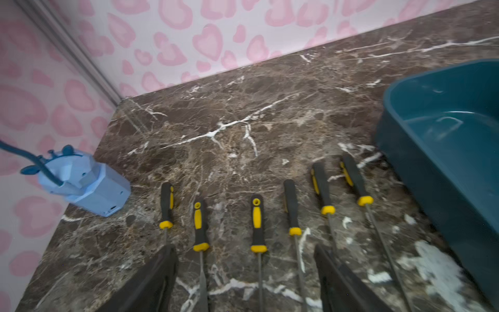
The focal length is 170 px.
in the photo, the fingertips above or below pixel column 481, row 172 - below
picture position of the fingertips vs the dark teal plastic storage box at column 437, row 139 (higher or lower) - lower
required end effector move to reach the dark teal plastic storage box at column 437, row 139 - right: 9.7 in; up: 0.2 in; forward: 5.7 in
